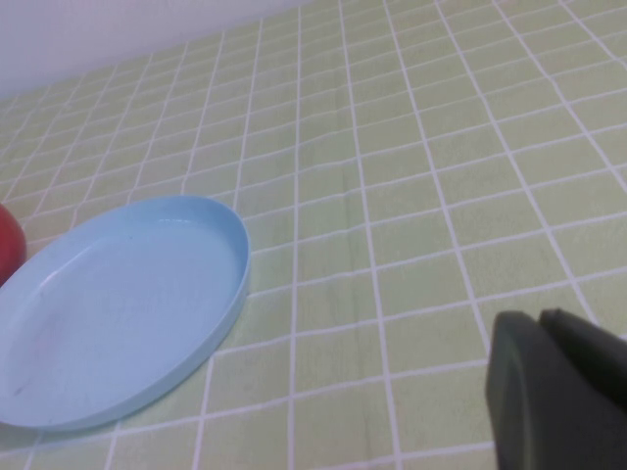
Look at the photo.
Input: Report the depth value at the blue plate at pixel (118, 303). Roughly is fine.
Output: Estimated at 15 in.
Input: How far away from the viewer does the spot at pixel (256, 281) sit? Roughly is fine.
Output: Maybe 14 in.
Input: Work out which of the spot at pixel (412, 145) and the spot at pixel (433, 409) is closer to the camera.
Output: It's the spot at pixel (433, 409).
